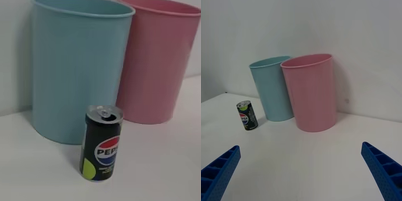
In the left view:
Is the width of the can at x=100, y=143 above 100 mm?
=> no
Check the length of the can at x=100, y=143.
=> 111 mm
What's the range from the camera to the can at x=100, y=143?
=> 415 mm
